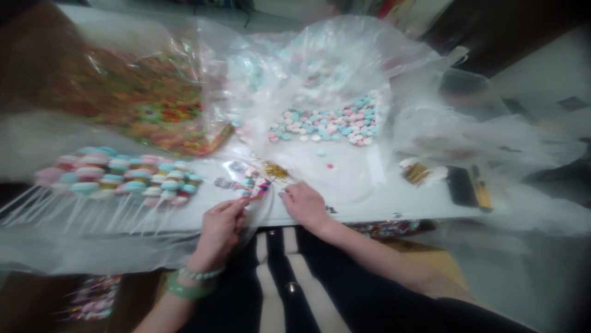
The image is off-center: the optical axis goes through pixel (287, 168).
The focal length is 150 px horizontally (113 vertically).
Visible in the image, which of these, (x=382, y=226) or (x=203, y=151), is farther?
(x=382, y=226)

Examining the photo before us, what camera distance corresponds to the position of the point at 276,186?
0.39 m

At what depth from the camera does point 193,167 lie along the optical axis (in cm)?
38.2

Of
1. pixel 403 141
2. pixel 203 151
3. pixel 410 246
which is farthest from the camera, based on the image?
pixel 410 246

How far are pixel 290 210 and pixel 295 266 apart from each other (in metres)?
0.11

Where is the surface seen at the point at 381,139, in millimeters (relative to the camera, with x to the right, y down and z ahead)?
(308, -124, 481)

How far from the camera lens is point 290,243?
0.30 meters

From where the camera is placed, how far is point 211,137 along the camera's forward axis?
0.38 metres

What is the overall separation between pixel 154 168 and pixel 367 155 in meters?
0.56

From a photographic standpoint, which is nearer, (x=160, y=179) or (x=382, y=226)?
(x=160, y=179)

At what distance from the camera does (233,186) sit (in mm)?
374

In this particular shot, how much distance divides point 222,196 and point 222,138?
0.688 ft

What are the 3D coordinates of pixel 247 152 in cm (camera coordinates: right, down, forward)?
(-11.4, -5.9, 41.8)

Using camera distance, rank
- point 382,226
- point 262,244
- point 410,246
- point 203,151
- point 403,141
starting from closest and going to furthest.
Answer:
point 262,244 < point 203,151 < point 403,141 < point 382,226 < point 410,246

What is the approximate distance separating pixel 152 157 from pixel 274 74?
0.40 meters

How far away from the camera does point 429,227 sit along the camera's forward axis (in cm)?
64.9

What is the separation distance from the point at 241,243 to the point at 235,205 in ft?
0.32

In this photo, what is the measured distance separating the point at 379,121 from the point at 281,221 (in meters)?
0.50

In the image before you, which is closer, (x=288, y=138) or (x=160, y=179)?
(x=160, y=179)

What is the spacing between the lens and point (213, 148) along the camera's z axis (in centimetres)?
39.4

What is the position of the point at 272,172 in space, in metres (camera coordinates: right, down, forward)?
(-0.039, 0.014, 0.406)

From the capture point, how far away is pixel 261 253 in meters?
0.28

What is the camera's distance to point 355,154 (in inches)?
18.37
